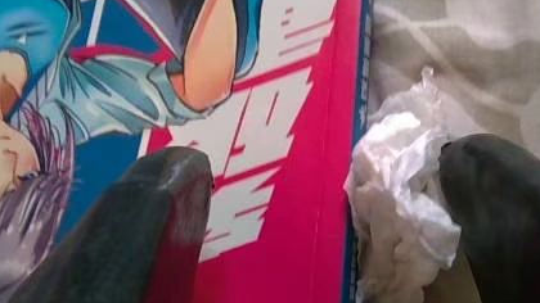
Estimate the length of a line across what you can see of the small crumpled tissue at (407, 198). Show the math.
True size ≈ 2.0 cm
Opposite edges: (347, 190), (445, 204)
Size in the image = √((445 - 347)² + (204 - 190)²) = 99 px
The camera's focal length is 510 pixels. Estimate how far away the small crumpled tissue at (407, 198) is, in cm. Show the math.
Depth = focal length · true size / size in the image = 510 · 2.0 / 99 = 10.3 cm
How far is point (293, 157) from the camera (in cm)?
11.0
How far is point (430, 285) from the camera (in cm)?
10.2
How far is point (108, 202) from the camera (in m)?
0.070
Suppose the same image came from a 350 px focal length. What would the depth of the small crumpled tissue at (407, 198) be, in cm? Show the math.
Depth = focal length · true size / size in the image = 350 · 2.0 / 99 = 7.1 cm
